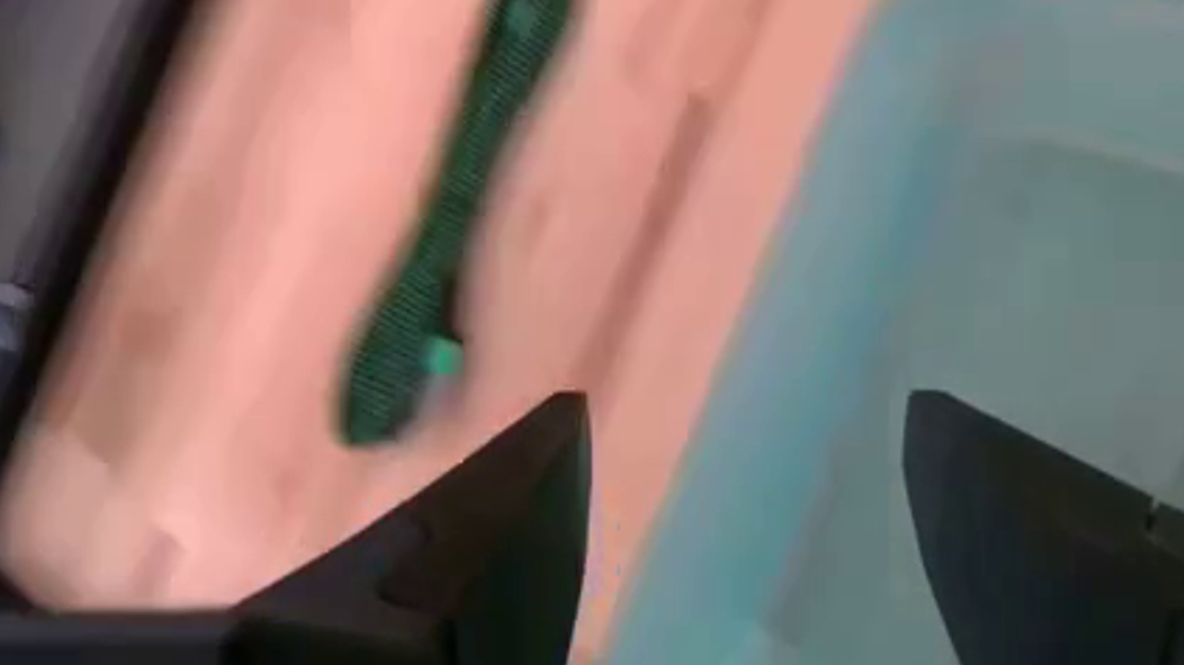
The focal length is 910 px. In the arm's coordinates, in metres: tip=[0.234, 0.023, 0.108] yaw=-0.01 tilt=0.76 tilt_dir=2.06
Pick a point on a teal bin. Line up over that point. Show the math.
Teal bin: pixel (1174, 225)
Going straight down, the gripper lands at: (929, 502)
Offset right in the image ≈ 0.059 m
Offset up in the image ≈ 0.059 m
Image right, in the arm's axes = (cos(yaw), sin(yaw)) = (cos(-0.01), sin(-0.01)) = (1.000, -0.010)
Image up, in the arm's axes = (-sin(yaw), cos(yaw)) = (0.010, 1.000)
Move = offset right × image right + offset up × image up = 0.059 × (1.000, -0.010) + 0.059 × (0.010, 1.000) = (0.060, 0.058) m
New position = tip + move = (0.234, 0.023) + (0.060, 0.058) = (0.294, 0.081) m
Length of the move = √(0.060² + 0.058²) = 0.083 m
Lined up before the move (within 0.02 m)? 0.083 ≥ 0.02, so no
